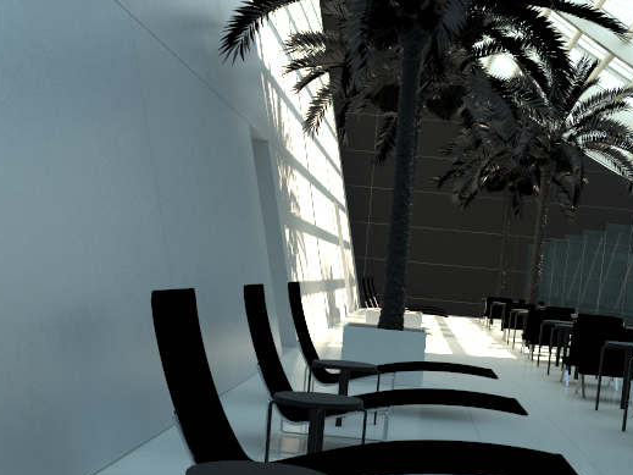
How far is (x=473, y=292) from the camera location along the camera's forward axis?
37.5 metres

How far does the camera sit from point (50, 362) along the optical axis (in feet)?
19.1

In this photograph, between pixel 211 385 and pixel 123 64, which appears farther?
pixel 123 64

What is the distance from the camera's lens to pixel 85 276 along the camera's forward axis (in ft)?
22.0

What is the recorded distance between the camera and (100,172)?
7.45 metres

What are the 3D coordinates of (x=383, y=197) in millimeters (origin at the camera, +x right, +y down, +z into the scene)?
(2369, -1371, 37901)

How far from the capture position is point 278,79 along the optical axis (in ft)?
66.8

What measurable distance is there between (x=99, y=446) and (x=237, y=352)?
520cm

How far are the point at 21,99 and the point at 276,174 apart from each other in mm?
11650

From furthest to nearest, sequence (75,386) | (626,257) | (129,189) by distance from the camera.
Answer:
(626,257), (129,189), (75,386)

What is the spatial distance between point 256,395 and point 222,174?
297cm

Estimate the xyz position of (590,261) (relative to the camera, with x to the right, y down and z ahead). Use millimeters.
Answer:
(6111, 527, 23542)

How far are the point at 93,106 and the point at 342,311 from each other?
20944 mm

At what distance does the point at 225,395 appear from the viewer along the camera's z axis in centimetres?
1037

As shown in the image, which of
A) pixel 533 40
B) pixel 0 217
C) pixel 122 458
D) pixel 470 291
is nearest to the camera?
pixel 0 217

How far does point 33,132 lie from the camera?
623 cm

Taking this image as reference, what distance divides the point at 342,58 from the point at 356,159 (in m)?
19.7

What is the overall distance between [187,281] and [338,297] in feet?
59.5

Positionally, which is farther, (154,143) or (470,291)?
(470,291)

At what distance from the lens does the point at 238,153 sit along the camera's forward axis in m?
13.9

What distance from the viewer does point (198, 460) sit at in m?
4.76

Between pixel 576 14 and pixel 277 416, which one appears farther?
pixel 576 14

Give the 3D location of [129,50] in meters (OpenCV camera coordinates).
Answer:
(-1.47, -1.45, 8.90)
